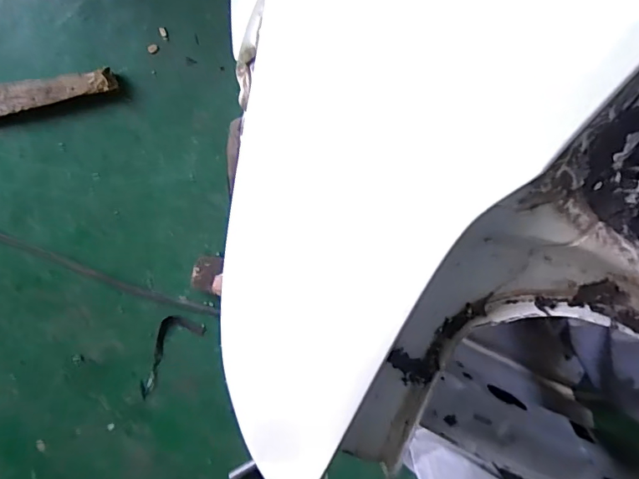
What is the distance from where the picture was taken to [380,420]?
0.39 meters

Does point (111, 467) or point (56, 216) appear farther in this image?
point (111, 467)

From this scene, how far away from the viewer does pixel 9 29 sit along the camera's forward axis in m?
0.96

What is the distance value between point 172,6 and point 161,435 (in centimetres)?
98.9

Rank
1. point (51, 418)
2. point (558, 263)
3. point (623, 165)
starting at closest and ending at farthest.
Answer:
point (623, 165) → point (558, 263) → point (51, 418)

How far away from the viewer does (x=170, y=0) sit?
95.3 cm

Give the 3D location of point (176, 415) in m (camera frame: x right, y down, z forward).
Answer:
(-0.340, 0.412, 1.136)

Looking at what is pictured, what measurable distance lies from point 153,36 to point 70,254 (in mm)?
527

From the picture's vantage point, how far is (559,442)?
76.8 centimetres

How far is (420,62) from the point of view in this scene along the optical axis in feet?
1.10

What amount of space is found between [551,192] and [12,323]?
1338 millimetres

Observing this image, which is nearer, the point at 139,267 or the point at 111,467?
the point at 139,267

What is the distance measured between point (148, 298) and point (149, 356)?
0.486ft

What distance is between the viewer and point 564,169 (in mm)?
248

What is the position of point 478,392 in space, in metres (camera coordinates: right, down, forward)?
(0.221, 0.214, 0.738)

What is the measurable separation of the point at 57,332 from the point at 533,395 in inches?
40.16

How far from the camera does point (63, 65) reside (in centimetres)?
95.3

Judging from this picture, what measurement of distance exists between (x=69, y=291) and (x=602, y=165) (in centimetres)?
112.2

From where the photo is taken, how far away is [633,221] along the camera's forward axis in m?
0.26

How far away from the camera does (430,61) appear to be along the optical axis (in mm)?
335

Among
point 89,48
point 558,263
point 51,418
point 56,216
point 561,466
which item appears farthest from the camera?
point 51,418

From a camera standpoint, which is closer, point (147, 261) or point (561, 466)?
point (561, 466)

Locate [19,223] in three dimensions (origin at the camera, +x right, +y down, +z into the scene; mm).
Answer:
(-717, -37, 1068)
